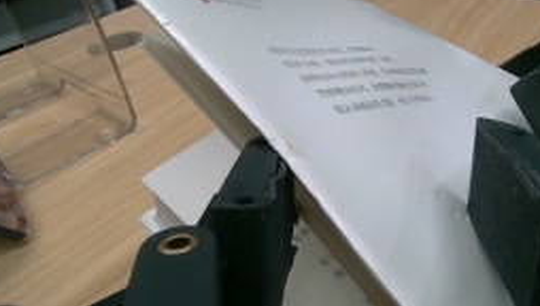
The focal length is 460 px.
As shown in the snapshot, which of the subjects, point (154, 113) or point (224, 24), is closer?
point (224, 24)

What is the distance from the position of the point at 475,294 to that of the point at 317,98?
0.050 metres

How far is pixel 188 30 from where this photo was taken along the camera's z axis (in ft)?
0.343

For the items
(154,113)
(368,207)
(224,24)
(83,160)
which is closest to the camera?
(368,207)

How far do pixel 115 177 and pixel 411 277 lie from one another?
238 mm

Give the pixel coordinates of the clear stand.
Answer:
(15, 41)

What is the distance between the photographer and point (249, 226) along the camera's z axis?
0.070m

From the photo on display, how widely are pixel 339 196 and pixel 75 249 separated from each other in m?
0.199

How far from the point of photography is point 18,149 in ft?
1.078

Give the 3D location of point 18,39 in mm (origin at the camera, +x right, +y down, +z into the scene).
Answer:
(-878, -405, 1760)

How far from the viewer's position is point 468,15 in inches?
15.60

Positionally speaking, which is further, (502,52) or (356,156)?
(502,52)

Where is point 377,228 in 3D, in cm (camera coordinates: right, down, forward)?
(1.8, 1.3, 7.7)

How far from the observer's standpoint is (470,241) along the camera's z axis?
87 millimetres

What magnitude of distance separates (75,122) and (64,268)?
140 mm

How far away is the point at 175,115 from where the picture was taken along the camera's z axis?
33.4 centimetres

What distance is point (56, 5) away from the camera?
30.9cm

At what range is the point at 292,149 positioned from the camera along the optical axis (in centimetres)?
8.3
